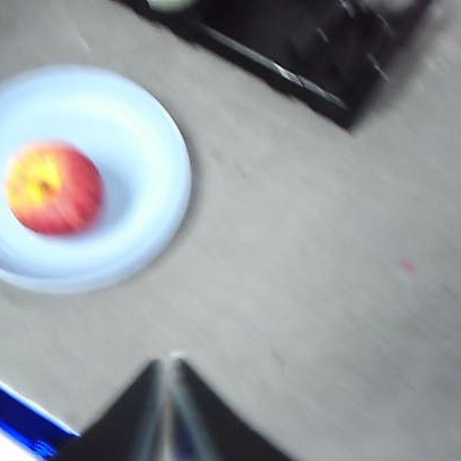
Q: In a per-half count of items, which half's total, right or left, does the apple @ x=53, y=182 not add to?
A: right
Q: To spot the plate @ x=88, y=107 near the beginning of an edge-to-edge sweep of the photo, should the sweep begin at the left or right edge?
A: left
